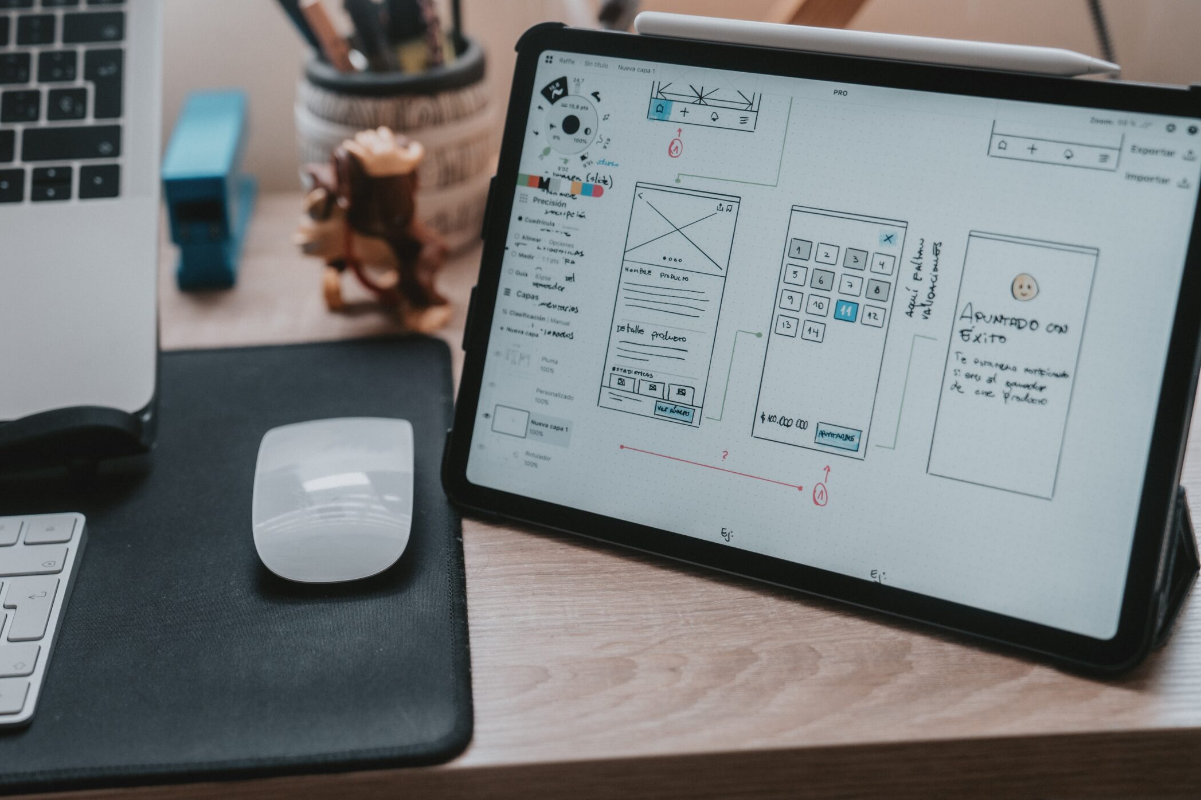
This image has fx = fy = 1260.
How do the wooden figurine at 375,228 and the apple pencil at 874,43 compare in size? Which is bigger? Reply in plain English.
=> Looking at the wooden figurine at 375,228 and the apple pencil at 874,43, the one that is larger in reality is the apple pencil.
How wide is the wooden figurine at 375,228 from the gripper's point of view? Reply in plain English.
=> In reality, the wooden figurine at 375,228 is 54 millimeters wide.
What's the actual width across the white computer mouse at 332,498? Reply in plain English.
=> The real-world width of the white computer mouse at 332,498 is close to 66 millimeters.
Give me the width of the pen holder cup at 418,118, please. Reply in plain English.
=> The breadth of the pen holder cup at 418,118 is about 90 millimeters.
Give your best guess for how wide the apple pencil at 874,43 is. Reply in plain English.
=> To fit around the apple pencil at 874,43, the fingers should spread 7 millimeters.
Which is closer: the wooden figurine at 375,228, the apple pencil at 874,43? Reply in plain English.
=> Comparing the wooden figurine at 375,228 and the apple pencil at 874,43, the smaller distance from the camera belongs to the apple pencil.
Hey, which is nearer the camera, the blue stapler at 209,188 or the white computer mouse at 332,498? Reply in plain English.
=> In the comparison between the blue stapler at 209,188 and the white computer mouse at 332,498, the closer to the camera is the white computer mouse.
